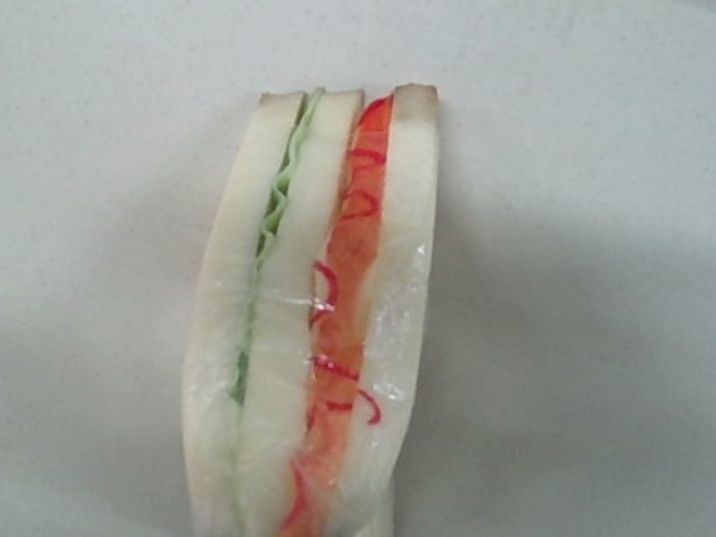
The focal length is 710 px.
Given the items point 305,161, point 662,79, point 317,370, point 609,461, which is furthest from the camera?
point 609,461

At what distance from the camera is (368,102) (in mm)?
190

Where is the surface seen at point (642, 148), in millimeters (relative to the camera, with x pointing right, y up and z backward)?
(75, 32, -190)

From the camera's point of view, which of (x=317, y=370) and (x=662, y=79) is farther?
(x=662, y=79)

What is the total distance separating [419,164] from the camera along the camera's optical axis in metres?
0.161

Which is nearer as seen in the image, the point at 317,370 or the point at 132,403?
the point at 317,370

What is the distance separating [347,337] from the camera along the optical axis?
0.131m

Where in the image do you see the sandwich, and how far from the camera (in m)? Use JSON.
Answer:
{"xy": [310, 344], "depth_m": 0.130}

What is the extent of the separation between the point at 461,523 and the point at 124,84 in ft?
0.540

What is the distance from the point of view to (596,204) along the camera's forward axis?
195 millimetres

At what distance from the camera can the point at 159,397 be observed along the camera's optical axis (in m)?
0.214

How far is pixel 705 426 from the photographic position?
20.9cm

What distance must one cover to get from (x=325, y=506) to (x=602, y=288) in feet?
0.382

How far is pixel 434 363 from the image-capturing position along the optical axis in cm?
20.8

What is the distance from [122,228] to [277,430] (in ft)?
0.342

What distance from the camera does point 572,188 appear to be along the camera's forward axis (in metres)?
0.194

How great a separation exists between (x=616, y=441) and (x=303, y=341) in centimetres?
12.5

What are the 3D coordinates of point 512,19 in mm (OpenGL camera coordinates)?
(39, 64, -184)
